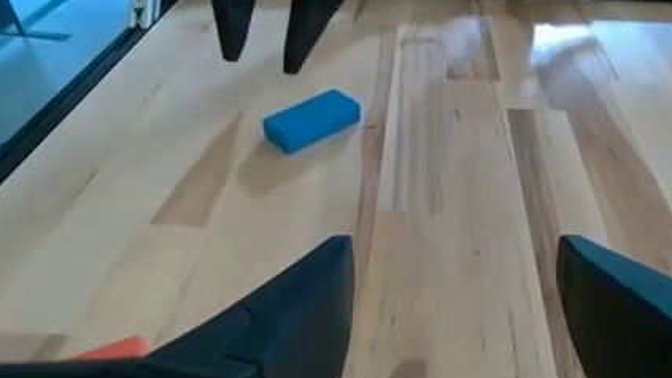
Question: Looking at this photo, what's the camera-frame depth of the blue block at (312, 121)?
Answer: 349 mm.

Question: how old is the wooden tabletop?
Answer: I can't tell its age from a photo.

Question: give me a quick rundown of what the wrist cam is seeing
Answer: The camera looks across a light wooden surface with a blue block lying on it. Dark gripper fingers come in from the bottom corners, and two more dark tapered tips hang in at the top. Part of a red-orange object shows at the bottom left.

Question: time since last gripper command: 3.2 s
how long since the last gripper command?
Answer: It's been 3.2 s since the last gripper command.

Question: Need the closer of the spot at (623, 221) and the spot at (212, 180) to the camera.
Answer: The spot at (623, 221).

